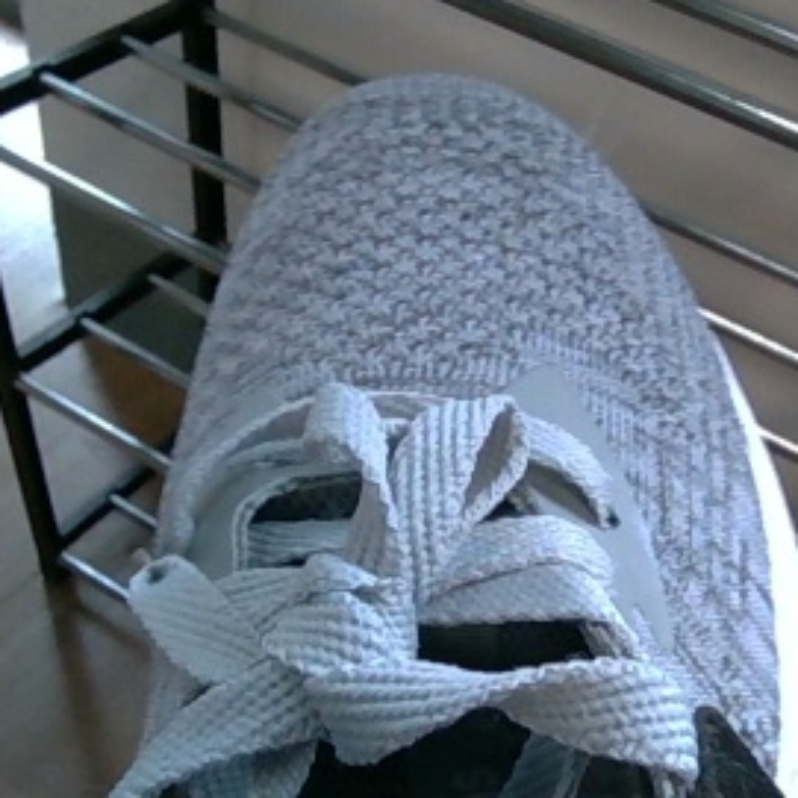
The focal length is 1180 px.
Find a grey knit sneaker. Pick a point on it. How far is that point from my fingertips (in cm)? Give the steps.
Where the fingertips would meet: pixel (666, 748), depth ≈ 10.0 cm
Grey knit sneaker: pixel (466, 552), depth ≈ 10.4 cm
Forward = object depth - fingertip depth = 10.4 - 10.0 = 0.4 cm
Right of the fingertips ≈ -1.7 cm
Down from the fingertips ≈ -1.7 cm
Straight-line distance = sqrt(forward^2 + right^2 + down^2) = sqrt(0.4^2 + (-1.7)^2 + (-1.7)^2) = 2.4 cm
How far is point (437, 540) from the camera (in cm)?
10.2
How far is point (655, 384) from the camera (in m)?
0.16
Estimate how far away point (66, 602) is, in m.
0.84
